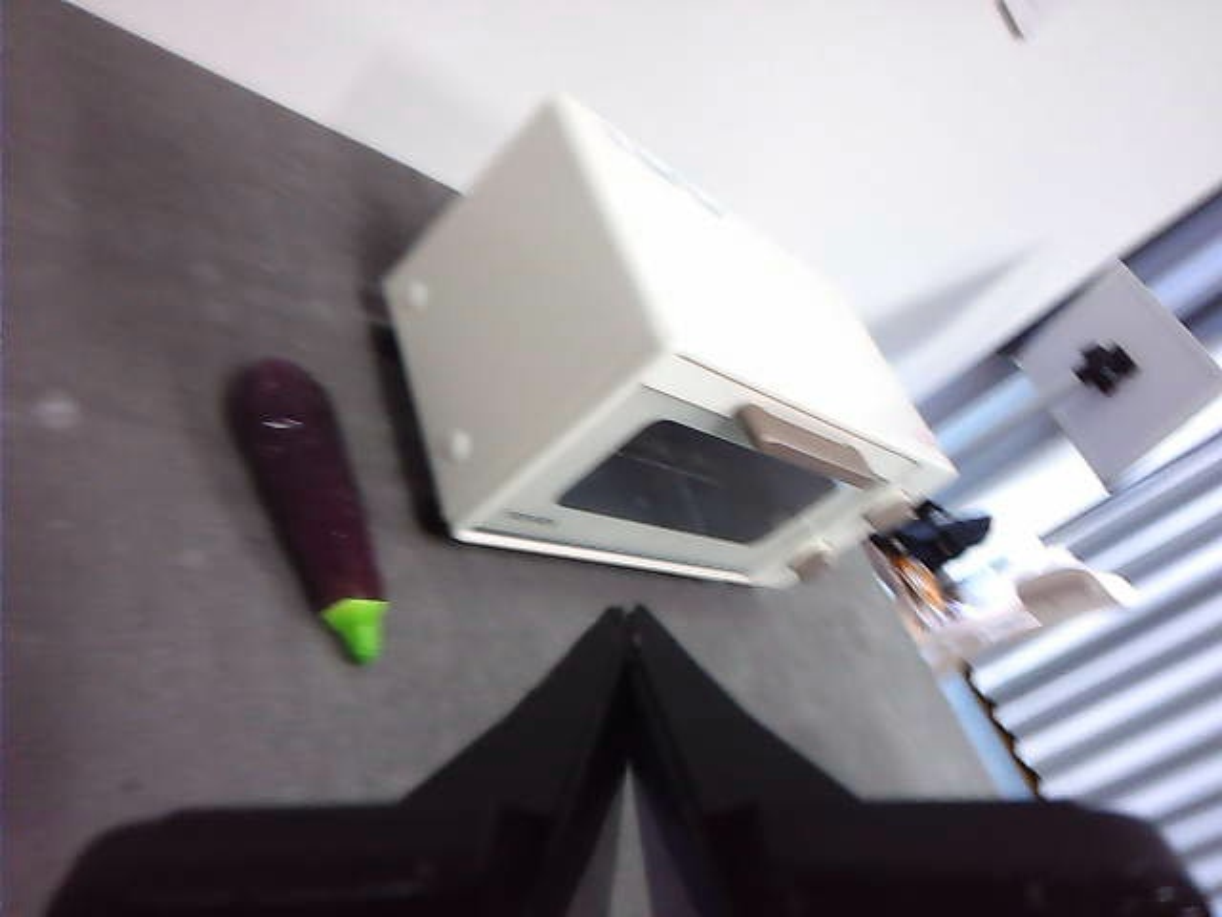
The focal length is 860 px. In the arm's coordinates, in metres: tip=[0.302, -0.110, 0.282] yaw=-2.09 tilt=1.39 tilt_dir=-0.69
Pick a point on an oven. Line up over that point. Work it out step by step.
Oven: at (573, 323)
Going straight down, the gripper lands: below the picture
Offset right in the picture ≈ 0.048 m
Offset up in the picture ≈ 0.321 m
Picture right, in the arm's axes = (cos(yaw), sin(yaw)) = (cos(-2.09), sin(-2.09)) = (-0.496, -0.868)
Picture up, in the arm's axes = (-sin(yaw), cos(yaw)) = (0.868, -0.496)
Move = offset right × picture right + offset up × picture up = 0.048 × (-0.496, -0.868) + 0.321 × (0.868, -0.496) = (0.255, -0.201) m
Target = tip + move = (0.302, -0.110) + (0.255, -0.201) = (0.557, -0.311) m
Length of the move = √(0.255² + (-0.201)²) = 0.325 m
Lined up before moving (within 0.02 m)? 0.325 ≥ 0.02, so no
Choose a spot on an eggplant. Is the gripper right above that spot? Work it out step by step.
Eggplant: at (308, 488)
Going straight down, the gripper lands: below the picture
Offset right in the picture ≈ -0.011 m
Offset up in the picture ≈ 0.254 m
Picture right, in the arm's axes = (cos(yaw), sin(yaw)) = (cos(-2.09), sin(-2.09)) = (-0.496, -0.868)
Picture up, in the arm's axes = (-sin(yaw), cos(yaw)) = (0.868, -0.496)
Move = offset right × picture right + offset up × picture up = -0.011 × (-0.496, -0.868) + 0.254 × (0.868, -0.496) = (0.226, -0.116) m
Target = tip + move = (0.302, -0.110) + (0.226, -0.116) = (0.528, -0.226) m
Length of the move = √(0.226² + (-0.116)²) = 0.254 m
Lined up (within 0.02 m)? 0.254 ≥ 0.02, so no
